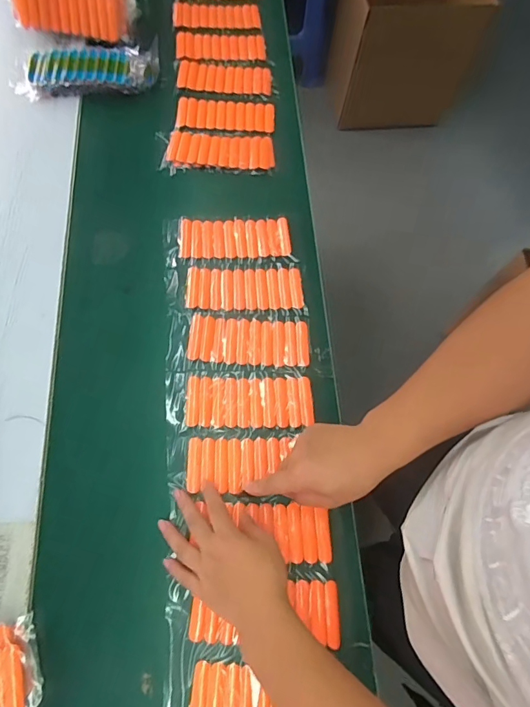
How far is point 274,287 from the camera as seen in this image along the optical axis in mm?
604

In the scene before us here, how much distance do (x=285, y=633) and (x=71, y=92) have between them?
81.1 centimetres

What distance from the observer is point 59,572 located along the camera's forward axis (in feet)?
1.44

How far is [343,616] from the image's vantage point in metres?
0.45

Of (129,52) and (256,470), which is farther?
(129,52)

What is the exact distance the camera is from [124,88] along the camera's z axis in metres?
0.72

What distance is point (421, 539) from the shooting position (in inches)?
14.43

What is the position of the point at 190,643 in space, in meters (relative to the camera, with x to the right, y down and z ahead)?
(-0.077, 0.295, 0.416)

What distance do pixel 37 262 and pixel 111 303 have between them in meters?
0.12

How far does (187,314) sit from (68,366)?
16.3 centimetres

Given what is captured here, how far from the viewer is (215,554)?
39.5 cm

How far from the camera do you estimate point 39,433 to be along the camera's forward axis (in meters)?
0.49

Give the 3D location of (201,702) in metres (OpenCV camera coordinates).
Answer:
(-0.063, 0.341, 0.396)

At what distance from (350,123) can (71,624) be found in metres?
2.13

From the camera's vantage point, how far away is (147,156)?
0.69 metres

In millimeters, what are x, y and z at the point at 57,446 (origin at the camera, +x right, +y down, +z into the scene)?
(-246, 110, 491)

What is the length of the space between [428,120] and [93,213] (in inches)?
85.11

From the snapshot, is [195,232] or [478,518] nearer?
[478,518]

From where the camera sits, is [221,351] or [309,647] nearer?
[309,647]

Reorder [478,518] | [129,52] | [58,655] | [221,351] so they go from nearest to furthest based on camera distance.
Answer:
[478,518] < [58,655] < [221,351] < [129,52]

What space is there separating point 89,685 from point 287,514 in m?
0.26

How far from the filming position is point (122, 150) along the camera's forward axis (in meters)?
0.69

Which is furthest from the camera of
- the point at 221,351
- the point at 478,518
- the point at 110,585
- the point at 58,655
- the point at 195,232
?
the point at 195,232
